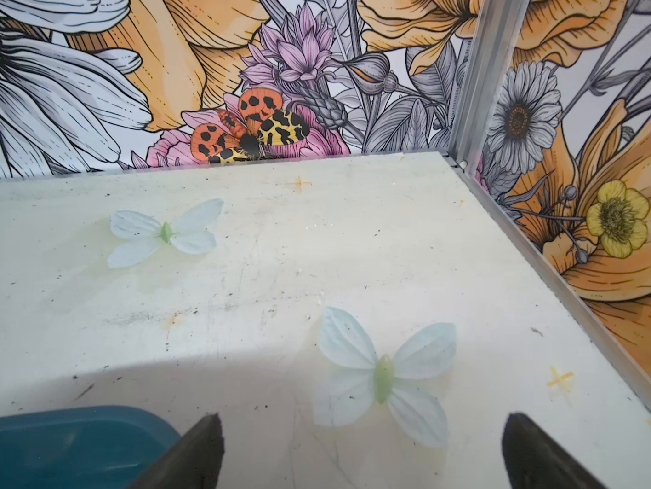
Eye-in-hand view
Operator: How far are the point at (x=169, y=384) and the point at (x=173, y=253) from each other (inches)? Answer in a sentence.
Robot: The segment joining the point at (x=169, y=384) and the point at (x=173, y=253) has a length of 4.8 in.
Operator: Estimate the distance between the camera and the point at (x=173, y=253). In inches, please. Answer in a sentence.
Robot: Along the camera's viewing axis, the point at (x=173, y=253) is 11.8 in out.
Operator: What's the depth to the point at (x=480, y=2) (inches)? Answer in a sentence.
Robot: The point at (x=480, y=2) appears at a camera distance of 14.3 in.
Operator: More than 5 in between the camera and the point at (x=617, y=426)? Write 1 for yes and 0 for no.
Robot: 1
Operator: Estimate how far the point at (x=480, y=2) lies from the point at (x=149, y=248) in the physical scene. In inches, please. Answer in a sentence.
Robot: From the point at (x=149, y=248) to the point at (x=480, y=2) it is 17.8 in.
Operator: Give the depth of the point at (x=9, y=248) relative to the camera. In inches, please. Answer in a sentence.
Robot: The point at (x=9, y=248) appears at a camera distance of 12.3 in.
Operator: What's the distance from my viewpoint to the point at (x=169, y=384) (inches)? Answer in a sentence.
Robot: In camera coordinates, the point at (x=169, y=384) has a depth of 8.3 in.
